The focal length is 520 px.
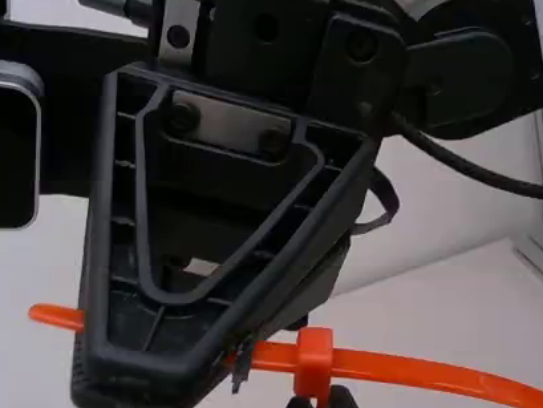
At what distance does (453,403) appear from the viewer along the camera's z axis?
634mm

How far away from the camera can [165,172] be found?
0.12 meters

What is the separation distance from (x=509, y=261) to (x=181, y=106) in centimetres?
85.9

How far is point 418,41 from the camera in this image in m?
0.20

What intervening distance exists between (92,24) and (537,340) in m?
0.76

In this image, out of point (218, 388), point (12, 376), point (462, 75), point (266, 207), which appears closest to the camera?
point (266, 207)

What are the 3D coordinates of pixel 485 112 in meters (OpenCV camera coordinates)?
(0.085, -0.037, 0.202)

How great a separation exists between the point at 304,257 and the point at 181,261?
0.05 m

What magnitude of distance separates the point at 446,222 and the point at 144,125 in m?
0.87

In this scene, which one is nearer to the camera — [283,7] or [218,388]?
[283,7]

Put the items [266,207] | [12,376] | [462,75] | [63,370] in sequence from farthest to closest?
1. [63,370]
2. [12,376]
3. [462,75]
4. [266,207]

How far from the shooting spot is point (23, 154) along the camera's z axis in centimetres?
14.9

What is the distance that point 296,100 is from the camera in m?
0.14

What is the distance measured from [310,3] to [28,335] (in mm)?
647

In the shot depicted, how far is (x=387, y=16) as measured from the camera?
133 mm

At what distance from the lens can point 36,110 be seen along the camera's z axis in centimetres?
14.6

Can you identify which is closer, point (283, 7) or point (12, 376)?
point (283, 7)

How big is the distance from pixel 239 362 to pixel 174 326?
1.9cm

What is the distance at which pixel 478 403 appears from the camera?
619mm

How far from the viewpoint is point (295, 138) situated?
12.2 cm

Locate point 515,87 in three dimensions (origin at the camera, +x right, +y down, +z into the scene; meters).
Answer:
(0.101, -0.049, 0.209)

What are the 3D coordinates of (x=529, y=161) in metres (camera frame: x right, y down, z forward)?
(0.447, -0.074, 0.867)

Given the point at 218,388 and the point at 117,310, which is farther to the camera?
the point at 218,388
